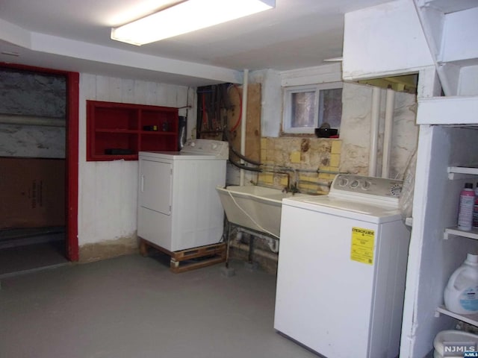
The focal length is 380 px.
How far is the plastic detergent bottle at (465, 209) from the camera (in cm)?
209.8
